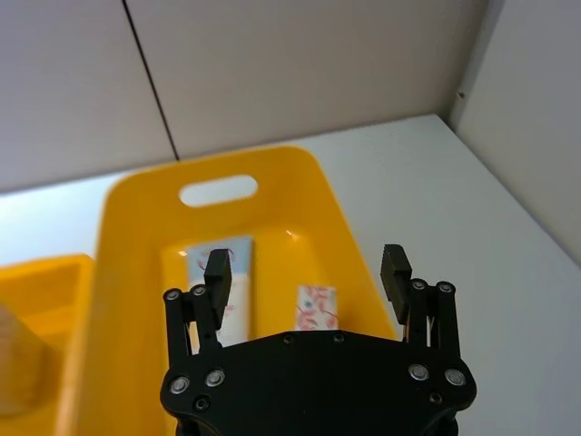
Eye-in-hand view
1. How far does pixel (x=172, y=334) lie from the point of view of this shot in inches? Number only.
5.4
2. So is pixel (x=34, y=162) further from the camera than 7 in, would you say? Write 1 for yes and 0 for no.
1
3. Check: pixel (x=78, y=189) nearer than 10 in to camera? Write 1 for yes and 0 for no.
0
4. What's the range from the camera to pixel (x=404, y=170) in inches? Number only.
18.6
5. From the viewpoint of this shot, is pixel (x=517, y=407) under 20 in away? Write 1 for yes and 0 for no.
1
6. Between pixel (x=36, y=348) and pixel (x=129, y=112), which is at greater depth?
pixel (x=129, y=112)
